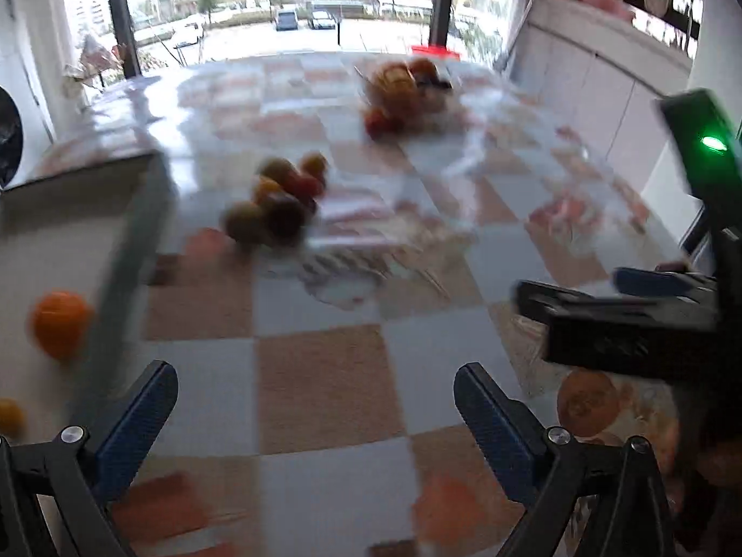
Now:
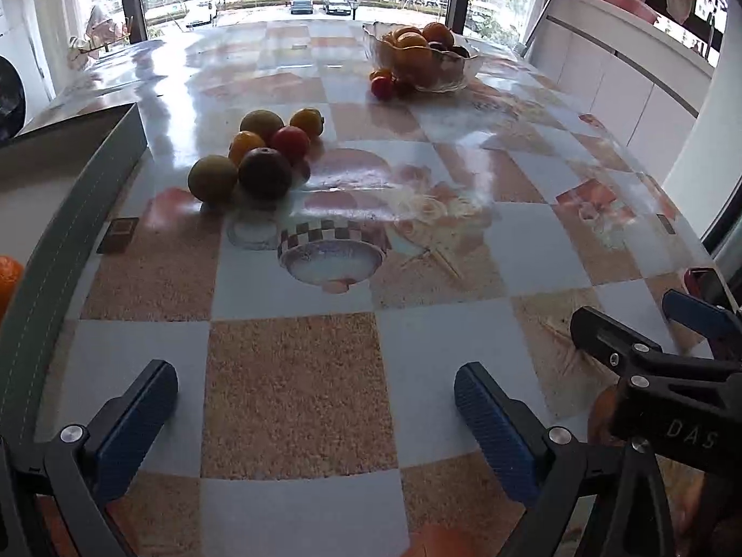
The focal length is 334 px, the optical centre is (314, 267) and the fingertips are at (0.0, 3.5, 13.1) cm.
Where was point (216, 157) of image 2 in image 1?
[242, 202]
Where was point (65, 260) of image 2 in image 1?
[119, 292]
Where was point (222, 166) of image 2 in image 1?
[249, 210]
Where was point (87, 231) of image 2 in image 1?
[135, 267]
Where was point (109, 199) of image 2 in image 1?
[149, 238]
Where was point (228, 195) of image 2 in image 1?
[255, 234]
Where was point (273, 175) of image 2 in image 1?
[293, 217]
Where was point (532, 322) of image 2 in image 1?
[505, 323]
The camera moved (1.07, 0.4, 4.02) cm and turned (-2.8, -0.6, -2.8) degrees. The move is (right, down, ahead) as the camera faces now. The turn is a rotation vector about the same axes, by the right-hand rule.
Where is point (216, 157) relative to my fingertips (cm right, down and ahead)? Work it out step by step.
Same point in image 1: (242, 202)
Lens distortion: too large to triangulate
Estimated depth ≈ 16.1 cm
Right of the camera ≈ -5.1 cm
Down from the camera ≈ -5.7 cm
Offset = (right, down, depth) - fingertips = (-5.1, -5.7, 16.1) - (0.0, 3.5, 13.1) = (-5.1, -9.2, 3.0) cm
Between the fingers? no
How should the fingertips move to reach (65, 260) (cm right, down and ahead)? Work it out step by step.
Same point in image 1: (119, 292)
Lens distortion: too large to triangulate
Estimated depth ≈ 12.5 cm
Right of the camera ≈ -11.7 cm
Down from the camera ≈ -0.3 cm
Offset = (right, down, depth) - fingertips = (-11.7, -0.3, 12.5) - (0.0, 3.5, 13.1) = (-11.7, -3.8, -0.6) cm
Between the fingers? no
